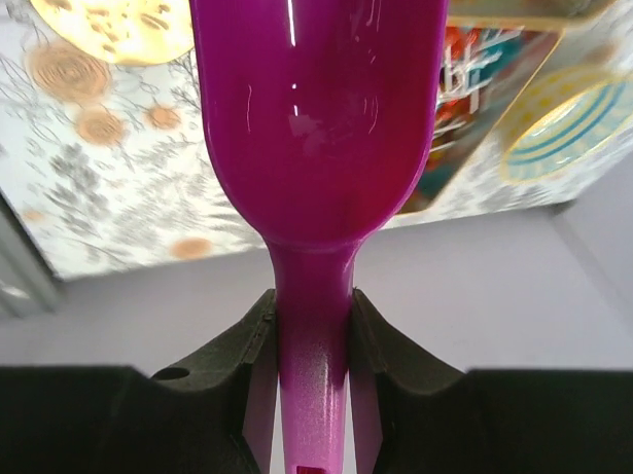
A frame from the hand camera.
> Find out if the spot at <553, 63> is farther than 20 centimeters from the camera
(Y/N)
Y
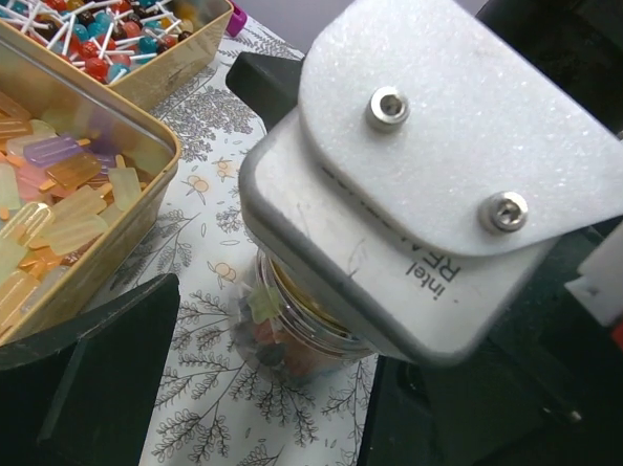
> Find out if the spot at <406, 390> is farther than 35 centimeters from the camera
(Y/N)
N
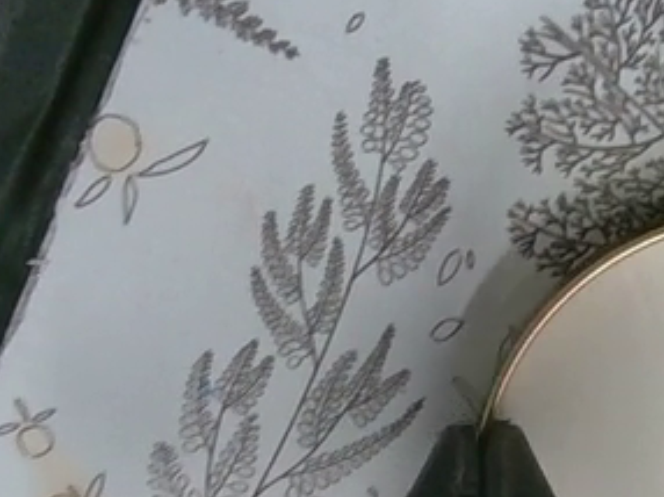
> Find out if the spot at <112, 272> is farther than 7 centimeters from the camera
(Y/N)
Y
